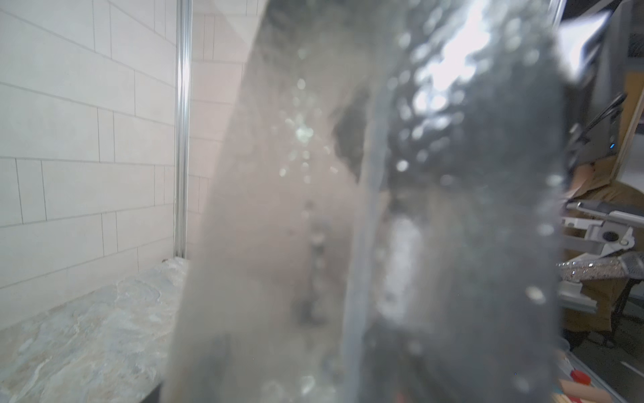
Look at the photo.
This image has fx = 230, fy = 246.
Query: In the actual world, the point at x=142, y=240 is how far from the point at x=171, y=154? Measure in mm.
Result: Approximately 281 millimeters
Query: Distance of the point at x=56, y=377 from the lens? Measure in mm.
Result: Approximately 374 millimeters
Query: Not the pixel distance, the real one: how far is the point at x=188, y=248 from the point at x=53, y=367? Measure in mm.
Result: Approximately 483 millimeters
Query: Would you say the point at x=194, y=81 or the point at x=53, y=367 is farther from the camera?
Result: The point at x=194, y=81
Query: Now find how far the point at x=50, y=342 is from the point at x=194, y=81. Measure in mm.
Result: Approximately 732 millimeters
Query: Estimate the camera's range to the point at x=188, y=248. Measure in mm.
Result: Approximately 855 millimeters
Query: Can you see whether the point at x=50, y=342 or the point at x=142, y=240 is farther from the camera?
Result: The point at x=142, y=240
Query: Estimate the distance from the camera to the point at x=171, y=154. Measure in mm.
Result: Approximately 770 millimeters
